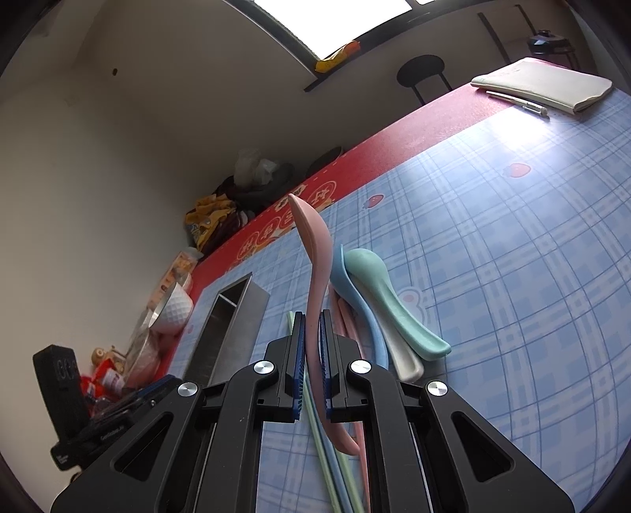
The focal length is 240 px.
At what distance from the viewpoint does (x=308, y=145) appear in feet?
3.841

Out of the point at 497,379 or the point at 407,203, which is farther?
the point at 407,203

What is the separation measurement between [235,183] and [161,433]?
1.258m

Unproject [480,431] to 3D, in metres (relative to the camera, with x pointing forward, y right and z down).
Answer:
(0.043, 0.048, 0.048)

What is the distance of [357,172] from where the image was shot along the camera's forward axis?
39.5 centimetres

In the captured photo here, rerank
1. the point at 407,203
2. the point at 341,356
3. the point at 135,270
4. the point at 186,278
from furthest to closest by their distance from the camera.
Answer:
the point at 135,270 → the point at 186,278 → the point at 407,203 → the point at 341,356

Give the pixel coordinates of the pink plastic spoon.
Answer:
(313, 252)

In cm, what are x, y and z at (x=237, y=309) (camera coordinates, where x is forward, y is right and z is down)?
(27.2, -8.6, 5.6)

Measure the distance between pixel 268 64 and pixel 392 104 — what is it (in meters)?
0.639

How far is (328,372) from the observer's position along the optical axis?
0.079 metres

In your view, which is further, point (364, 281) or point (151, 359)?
point (151, 359)

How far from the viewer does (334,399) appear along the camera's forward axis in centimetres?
6.8

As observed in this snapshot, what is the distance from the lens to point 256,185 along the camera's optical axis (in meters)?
1.133

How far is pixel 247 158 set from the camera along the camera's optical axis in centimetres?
106.2

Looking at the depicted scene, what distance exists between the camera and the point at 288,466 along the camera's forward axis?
13.7 centimetres

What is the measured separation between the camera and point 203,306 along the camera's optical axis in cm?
51.6

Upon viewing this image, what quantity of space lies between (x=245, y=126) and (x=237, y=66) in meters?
0.357

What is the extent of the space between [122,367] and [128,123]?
1.306 meters
